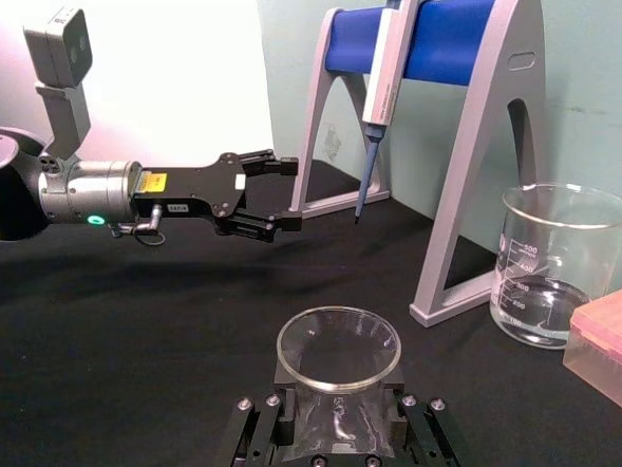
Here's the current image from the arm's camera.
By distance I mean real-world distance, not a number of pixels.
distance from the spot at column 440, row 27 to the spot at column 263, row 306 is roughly 30.5 cm
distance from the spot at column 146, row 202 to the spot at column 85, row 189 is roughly 5.0 cm
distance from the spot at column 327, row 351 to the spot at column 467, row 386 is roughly 19.6 cm
